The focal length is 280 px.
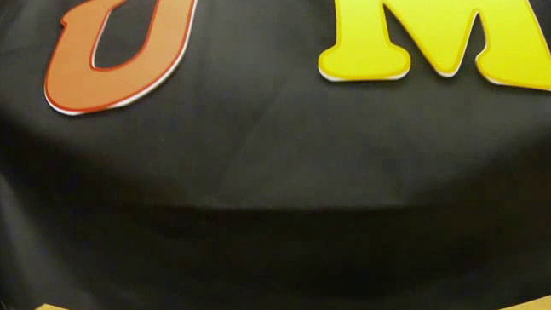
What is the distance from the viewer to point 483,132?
0.252 metres

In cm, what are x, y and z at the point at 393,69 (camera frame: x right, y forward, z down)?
(13.1, 28.0, -11.6)

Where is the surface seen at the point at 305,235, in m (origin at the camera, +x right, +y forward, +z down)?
(0.033, 0.289, 0.101)

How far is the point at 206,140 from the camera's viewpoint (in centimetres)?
29.9

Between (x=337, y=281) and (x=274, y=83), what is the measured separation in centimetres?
27.6

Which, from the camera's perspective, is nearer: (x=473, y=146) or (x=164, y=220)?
(x=473, y=146)

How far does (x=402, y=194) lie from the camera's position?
272 millimetres

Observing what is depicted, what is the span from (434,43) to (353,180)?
21.9 cm

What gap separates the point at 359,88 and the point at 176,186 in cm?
24.0

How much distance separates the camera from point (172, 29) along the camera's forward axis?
0.319 metres

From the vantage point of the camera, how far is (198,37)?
0.314m

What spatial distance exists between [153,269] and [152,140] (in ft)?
0.640

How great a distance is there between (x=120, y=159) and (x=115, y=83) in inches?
4.67

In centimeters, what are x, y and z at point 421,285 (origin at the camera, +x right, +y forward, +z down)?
(19.2, 28.1, 18.7)

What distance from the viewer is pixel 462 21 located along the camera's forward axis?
25.1 cm

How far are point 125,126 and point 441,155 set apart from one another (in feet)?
1.226

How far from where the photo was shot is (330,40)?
0.972 feet

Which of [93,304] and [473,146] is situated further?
[93,304]

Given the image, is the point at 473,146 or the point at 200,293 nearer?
the point at 473,146

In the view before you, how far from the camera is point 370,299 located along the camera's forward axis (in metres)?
0.287

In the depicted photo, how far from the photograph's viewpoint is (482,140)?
9.94 inches
